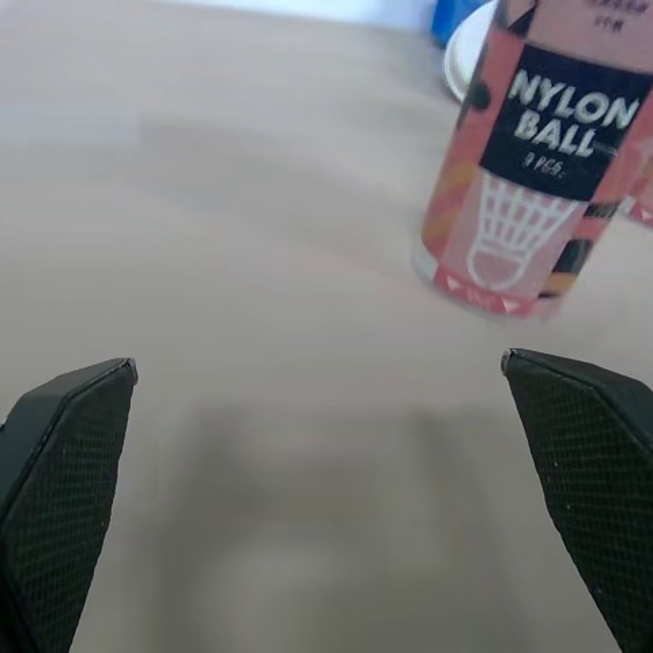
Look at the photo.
the label at pixel (567,114) width	1.4 inches
